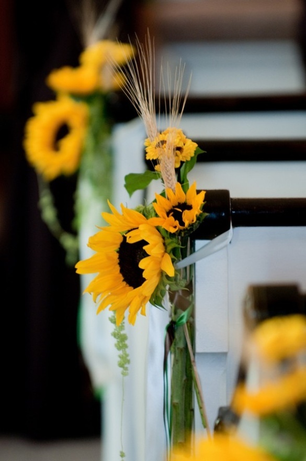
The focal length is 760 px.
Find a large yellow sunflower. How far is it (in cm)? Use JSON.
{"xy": [126, 263], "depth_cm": 84.8}
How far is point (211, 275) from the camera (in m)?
0.934
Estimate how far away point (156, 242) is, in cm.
81.9
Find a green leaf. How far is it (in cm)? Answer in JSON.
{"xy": [189, 168], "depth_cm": 87.5}
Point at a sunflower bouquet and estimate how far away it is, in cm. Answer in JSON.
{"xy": [154, 243], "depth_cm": 81.8}
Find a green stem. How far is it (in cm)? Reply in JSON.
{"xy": [181, 392], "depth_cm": 86.8}
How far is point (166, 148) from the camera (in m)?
0.830
